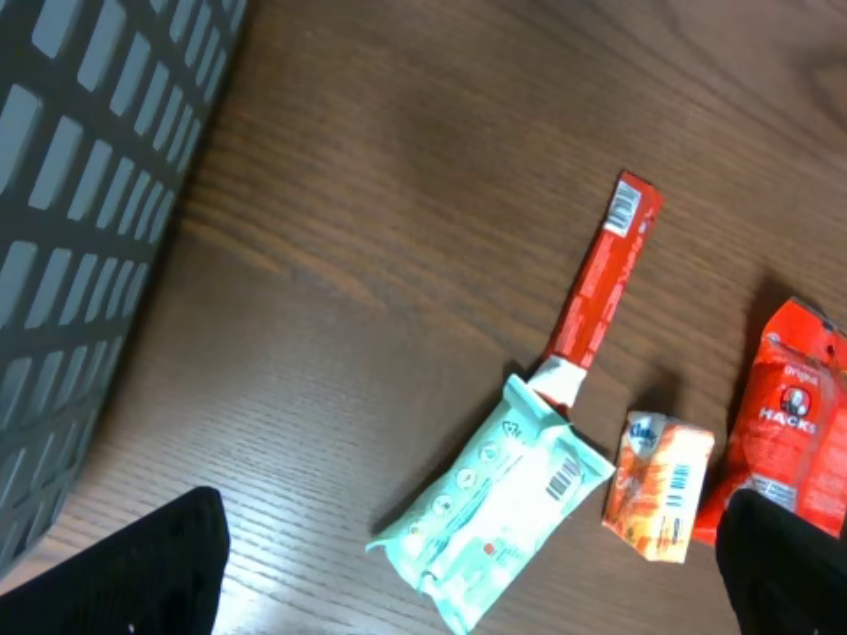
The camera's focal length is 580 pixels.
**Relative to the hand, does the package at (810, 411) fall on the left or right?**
Right.

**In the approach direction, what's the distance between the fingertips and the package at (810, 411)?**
20.4 cm.

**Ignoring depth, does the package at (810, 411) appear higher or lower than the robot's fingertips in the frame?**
Higher.

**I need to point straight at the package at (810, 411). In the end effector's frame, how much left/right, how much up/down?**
20.0 cm to the right and 12.3 cm down.

